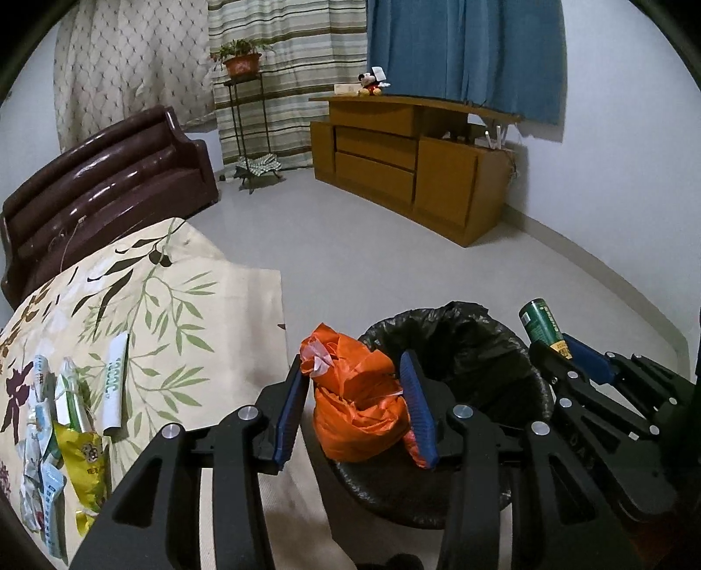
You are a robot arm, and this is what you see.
[request] Which is closer: the point at (226, 104), the point at (415, 212)?
[reply] That would be the point at (415, 212).
[request] What depth does the camera see the point at (245, 176) at in cm?
[reply] It's roughly 192.7 centimetres from the lens.
[request] Please report the distance between the lens and the point at (554, 299). Give it in cm.
[reply] Its depth is about 99.9 centimetres.
[request] Could you estimate how far the point at (487, 172) is from the camera in cm?
[reply] Looks like 103.9 centimetres.
[request] Find the real distance, not the image one, between the point at (415, 212) and the point at (554, 299). Give it in cm.
[reply] Estimated: 86.9 centimetres.
